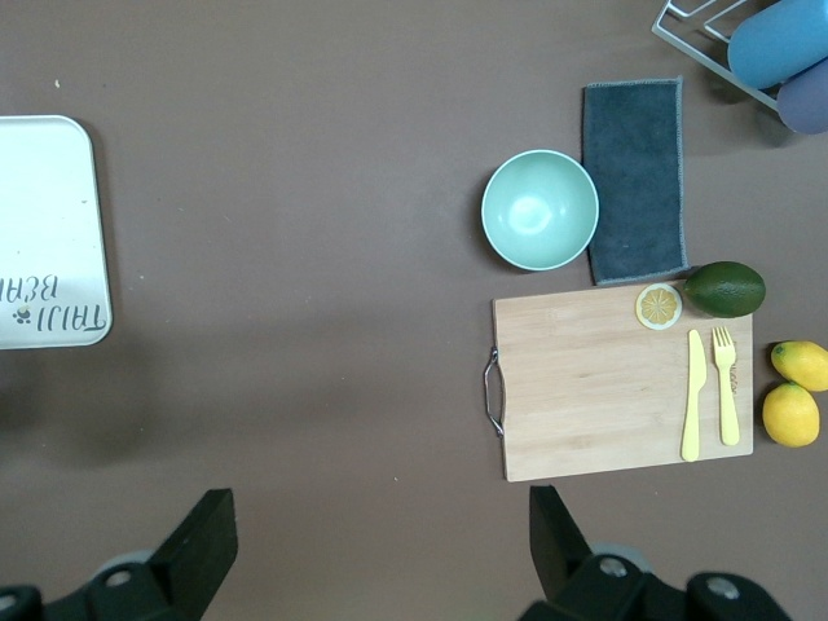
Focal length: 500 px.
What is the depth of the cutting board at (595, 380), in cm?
64.8
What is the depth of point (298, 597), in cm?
65.6
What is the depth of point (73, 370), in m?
0.609
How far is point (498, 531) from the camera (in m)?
0.656
